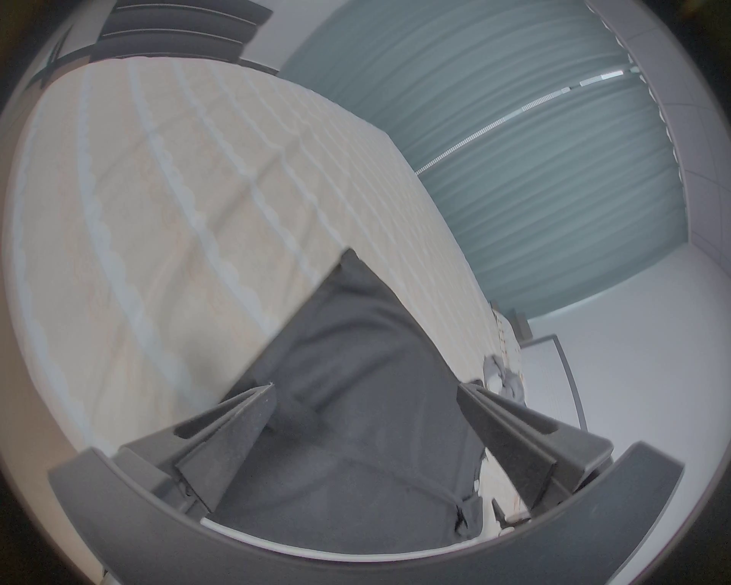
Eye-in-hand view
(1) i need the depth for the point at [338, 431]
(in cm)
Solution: roughly 15.5 centimetres
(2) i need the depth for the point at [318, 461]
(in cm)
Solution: roughly 13.0 centimetres
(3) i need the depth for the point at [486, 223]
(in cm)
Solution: roughly 138.5 centimetres
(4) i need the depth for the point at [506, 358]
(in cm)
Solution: roughly 104.0 centimetres
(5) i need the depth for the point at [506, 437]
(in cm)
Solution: roughly 5.0 centimetres
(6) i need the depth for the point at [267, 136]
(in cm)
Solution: roughly 22.5 centimetres
